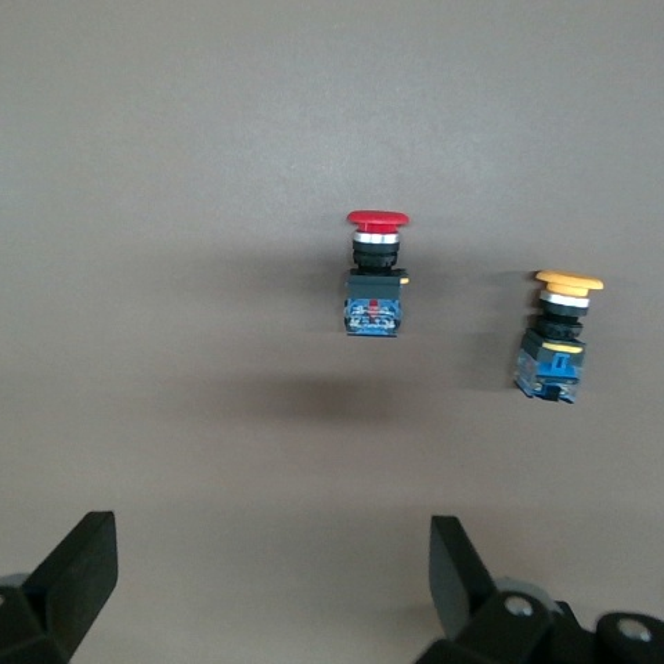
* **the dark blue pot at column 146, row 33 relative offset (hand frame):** can't see any dark blue pot
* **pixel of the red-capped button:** column 376, row 277
